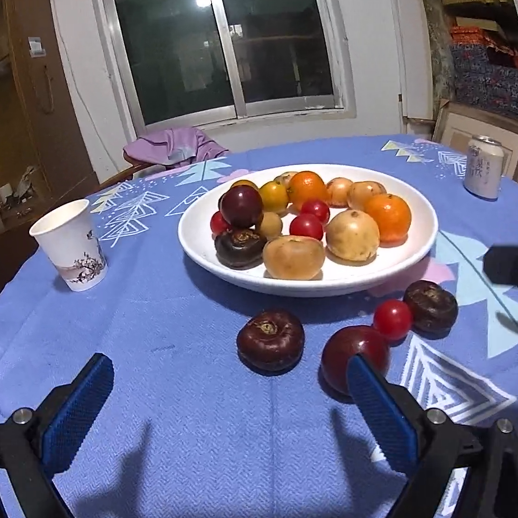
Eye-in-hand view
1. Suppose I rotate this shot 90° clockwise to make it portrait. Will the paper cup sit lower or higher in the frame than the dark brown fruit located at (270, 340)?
higher
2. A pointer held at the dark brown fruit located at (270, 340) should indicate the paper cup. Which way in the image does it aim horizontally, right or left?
left
